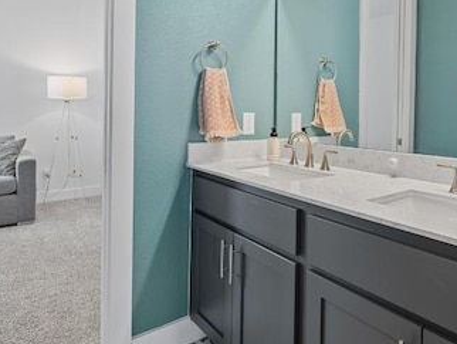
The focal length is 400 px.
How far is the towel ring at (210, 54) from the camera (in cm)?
199.1
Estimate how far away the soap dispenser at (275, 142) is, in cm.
214.1
